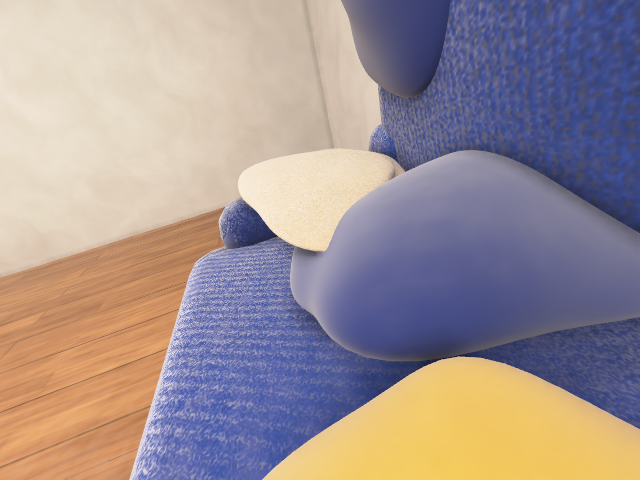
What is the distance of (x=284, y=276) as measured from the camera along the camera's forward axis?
0.616 meters

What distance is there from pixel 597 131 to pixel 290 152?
273.0cm

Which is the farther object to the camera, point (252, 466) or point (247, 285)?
point (247, 285)

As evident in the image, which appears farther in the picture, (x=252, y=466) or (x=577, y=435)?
(x=252, y=466)

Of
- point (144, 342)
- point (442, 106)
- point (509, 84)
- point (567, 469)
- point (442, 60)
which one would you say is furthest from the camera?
point (144, 342)

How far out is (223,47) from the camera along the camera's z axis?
90.13 inches

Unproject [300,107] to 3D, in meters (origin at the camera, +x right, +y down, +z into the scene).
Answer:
(-0.203, -1.382, 2.672)

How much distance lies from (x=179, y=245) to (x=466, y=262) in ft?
7.873

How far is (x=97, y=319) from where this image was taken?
1.552 meters

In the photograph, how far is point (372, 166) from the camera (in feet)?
2.225

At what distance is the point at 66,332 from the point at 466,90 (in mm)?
2209

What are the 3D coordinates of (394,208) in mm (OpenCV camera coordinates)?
(118, -50, 407)

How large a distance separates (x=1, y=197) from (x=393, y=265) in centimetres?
358.9

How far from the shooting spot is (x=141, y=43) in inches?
83.87

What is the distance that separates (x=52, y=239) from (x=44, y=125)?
3.576 ft

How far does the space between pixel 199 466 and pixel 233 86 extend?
9.254ft

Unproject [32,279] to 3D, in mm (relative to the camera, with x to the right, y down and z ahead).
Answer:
(-2626, 361, 2339)

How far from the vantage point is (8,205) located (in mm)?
2343

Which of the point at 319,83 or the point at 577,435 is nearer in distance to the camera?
the point at 577,435

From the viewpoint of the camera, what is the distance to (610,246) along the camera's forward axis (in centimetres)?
30.3

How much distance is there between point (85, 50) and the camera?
205.7 cm

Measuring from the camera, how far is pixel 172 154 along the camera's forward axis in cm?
253.2

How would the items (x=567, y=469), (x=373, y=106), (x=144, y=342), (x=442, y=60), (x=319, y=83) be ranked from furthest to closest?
(x=319, y=83)
(x=373, y=106)
(x=144, y=342)
(x=442, y=60)
(x=567, y=469)
